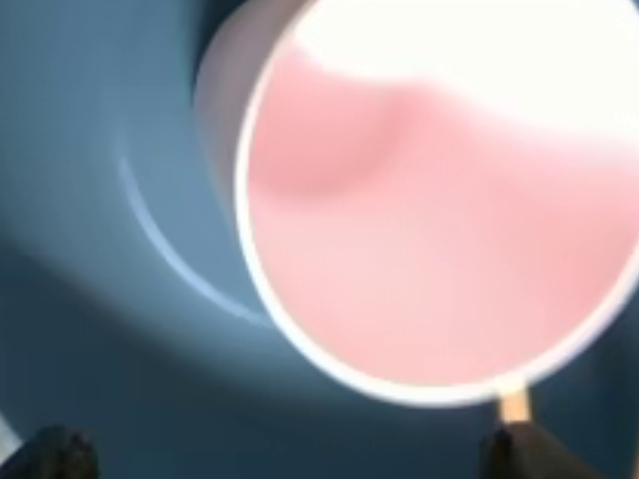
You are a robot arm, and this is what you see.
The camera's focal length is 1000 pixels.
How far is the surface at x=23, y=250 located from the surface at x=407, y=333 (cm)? About 8.4 cm.
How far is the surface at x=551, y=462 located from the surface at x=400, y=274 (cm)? About 11.7 cm.
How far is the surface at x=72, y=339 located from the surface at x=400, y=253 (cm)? About 7.3 cm.
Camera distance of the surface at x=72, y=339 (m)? About 0.218 m.
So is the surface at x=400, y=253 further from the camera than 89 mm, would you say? Yes.
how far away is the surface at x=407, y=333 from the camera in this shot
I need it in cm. About 18.4 cm.
